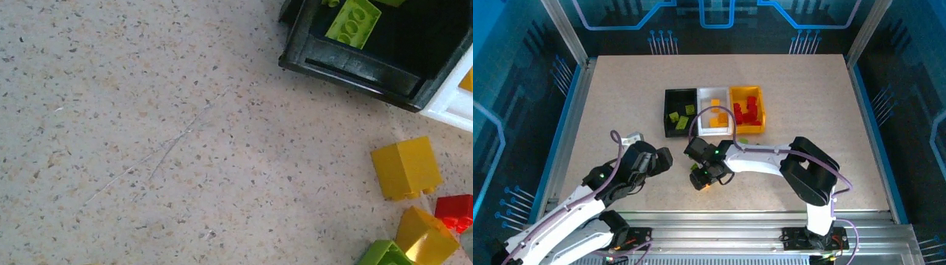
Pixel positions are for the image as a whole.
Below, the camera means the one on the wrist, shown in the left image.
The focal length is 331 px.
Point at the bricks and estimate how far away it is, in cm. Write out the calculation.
Position in the image: (406, 168)
Edge pixels: (378, 179), (435, 161)
Size in the image = sqrt((435 - 378)^2 + (179 - 161)^2) = 60 px
Physical size ≈ 4.3 cm
Depth = focal length * physical size / size in the image = 331 * 4.3 / 60 = 23.7 cm
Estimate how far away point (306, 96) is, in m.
0.259
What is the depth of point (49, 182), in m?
0.191
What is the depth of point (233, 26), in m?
0.250
